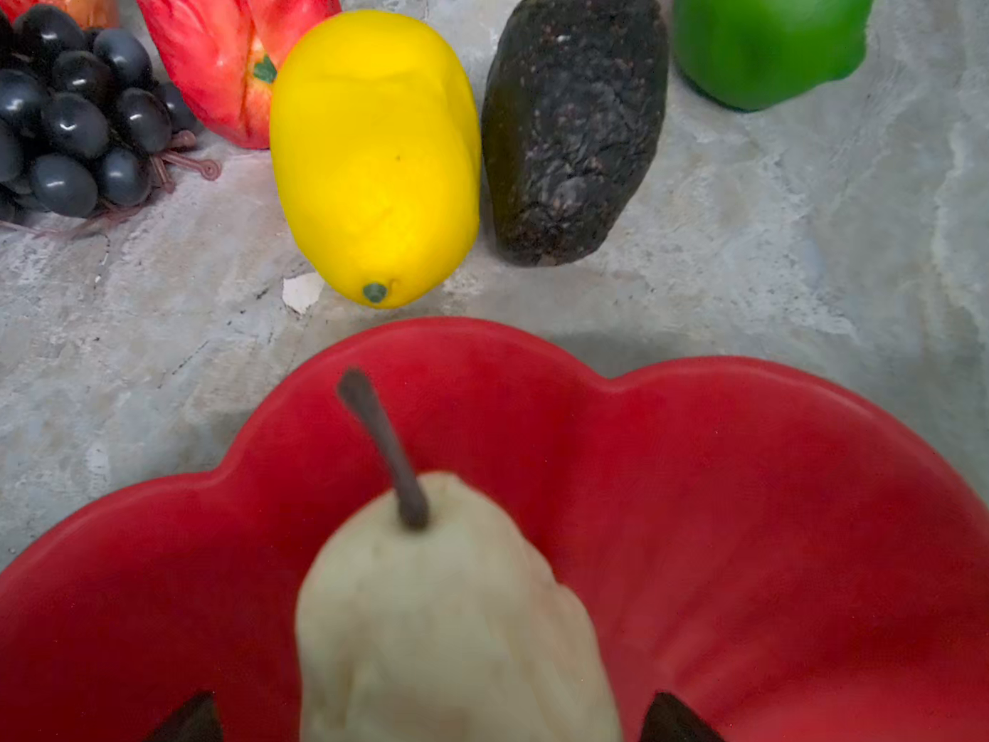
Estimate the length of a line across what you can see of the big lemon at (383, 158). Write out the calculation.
Physical span ~ 5.8 cm
Edge pixels: (272, 162), (479, 156)
Apparent span = sqrt((479 - 272)**2 + (162 - 156)**2) = 207 px
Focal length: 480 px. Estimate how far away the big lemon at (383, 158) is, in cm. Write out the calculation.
Distance = focal length * physical span / apparent span = 480 * 5.8 / 207 = 13.4 cm
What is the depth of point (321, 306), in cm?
17.3
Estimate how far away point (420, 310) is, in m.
0.171
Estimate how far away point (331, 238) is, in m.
0.133
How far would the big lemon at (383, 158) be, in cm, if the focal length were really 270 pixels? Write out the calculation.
Distance = focal length * physical span / apparent span = 270 * 5.8 / 207 = 7.6 cm
